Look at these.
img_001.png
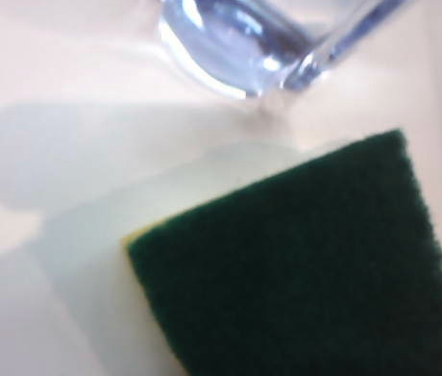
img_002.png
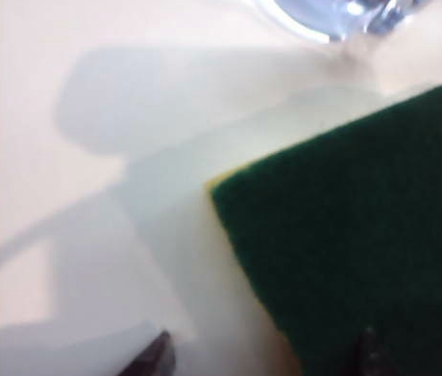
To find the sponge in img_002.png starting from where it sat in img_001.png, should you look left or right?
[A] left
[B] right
B

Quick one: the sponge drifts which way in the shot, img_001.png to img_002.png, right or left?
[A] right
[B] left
A

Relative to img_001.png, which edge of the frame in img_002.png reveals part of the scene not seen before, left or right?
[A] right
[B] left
B

